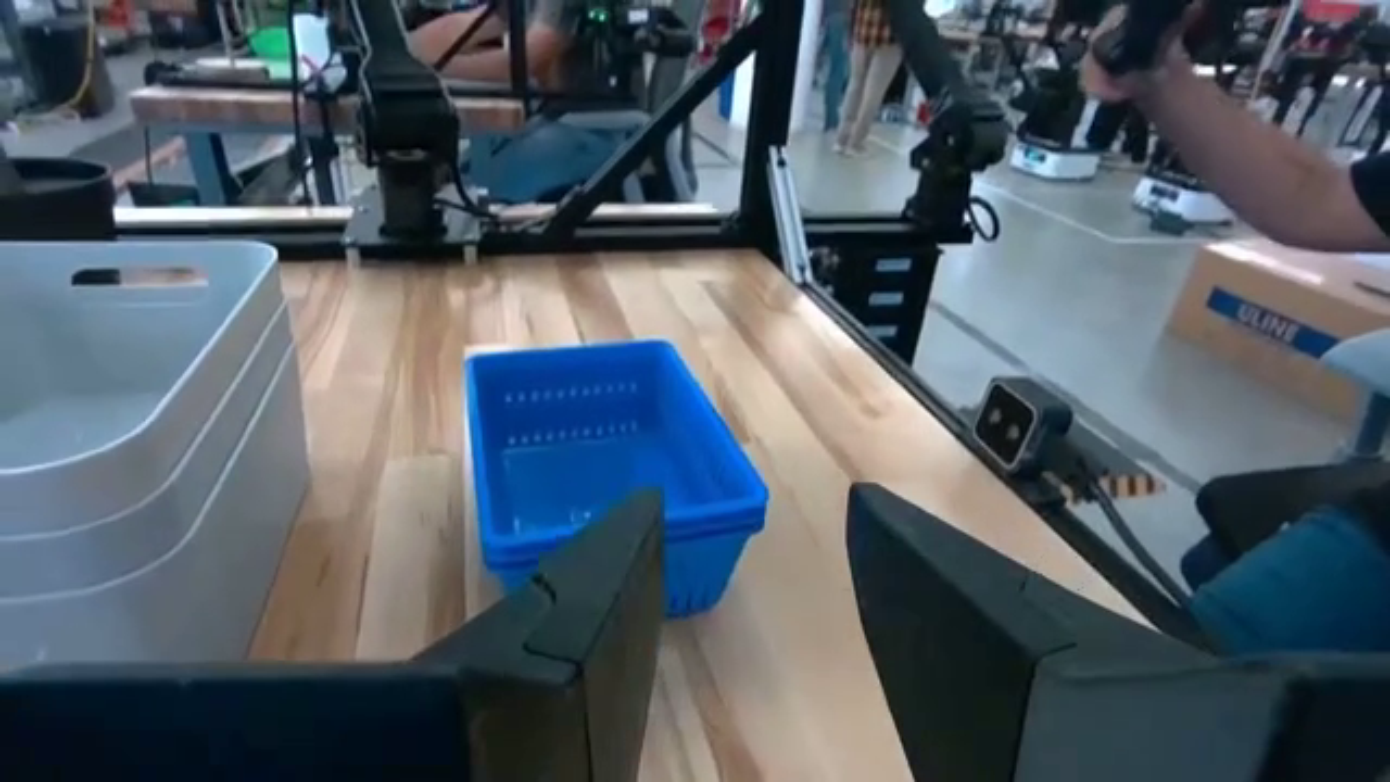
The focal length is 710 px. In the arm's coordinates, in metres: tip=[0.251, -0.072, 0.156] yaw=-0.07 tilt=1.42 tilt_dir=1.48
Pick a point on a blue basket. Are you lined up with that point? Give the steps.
Blue basket: pixel (596, 424)
Going straight down, the gripper lands: below the picture
Offset right in the picture ~ -0.060 m
Offset up in the picture ~ 0.264 m
Picture right, in the arm's axes = (cos(yaw), sin(yaw)) = (cos(-0.07), sin(-0.07)) = (0.998, -0.070)
Picture up, in the arm's axes = (-sin(yaw), cos(yaw)) = (0.070, 0.998)
Move = offset right * picture right + offset up * picture up = -0.060 * (0.998, -0.070) + 0.264 * (0.070, 0.998) = (-0.041, 0.268) m
Target = tip + move = (0.251, -0.072) + (-0.041, 0.268) = (0.210, 0.196) m
Distance to move = sqrt((-0.041)**2 + 0.268**2) = 0.271 m
Lined up (within 0.02 m)? 0.271 >= 0.02, so no
